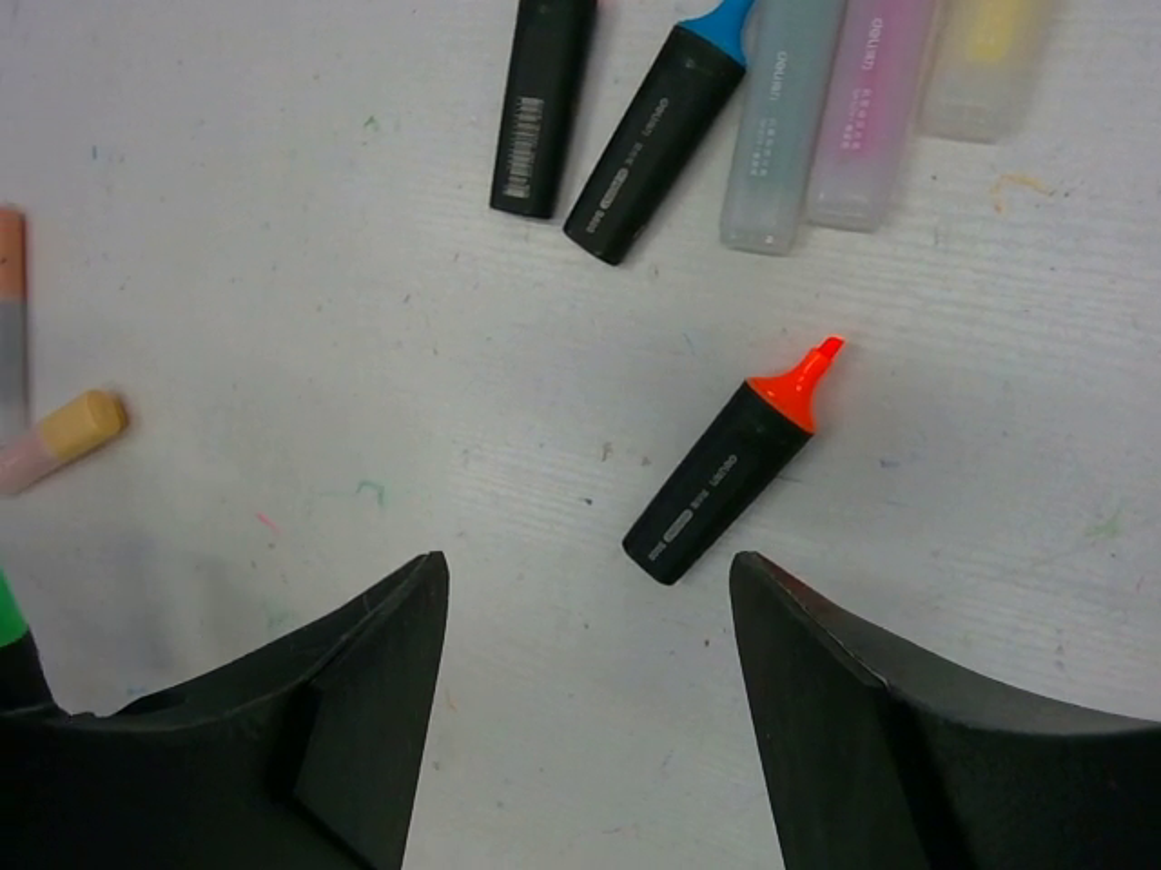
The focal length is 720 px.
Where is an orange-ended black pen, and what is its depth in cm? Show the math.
Position in the image: (764, 426)
Edge pixels: (640, 566), (839, 340)
Size in the image = √((839 − 640)² + (566 − 340)²) = 301 px
Actual size ≈ 9.9 cm
Distance = focal length × actual size ÷ size in the image = 720 × 9.9 ÷ 301 = 23.7 cm
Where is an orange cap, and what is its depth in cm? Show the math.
Position in the image: (9, 218)
Edge pixels: (12, 209), (12, 299)
Size in the image = 299 − 209 = 90 px
Actual size ≈ 4.4 cm
Distance = focal length × actual size ÷ size in the image = 720 × 4.4 ÷ 90 = 35.2 cm
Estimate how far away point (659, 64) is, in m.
0.22
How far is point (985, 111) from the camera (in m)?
0.20
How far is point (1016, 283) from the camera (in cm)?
20.6
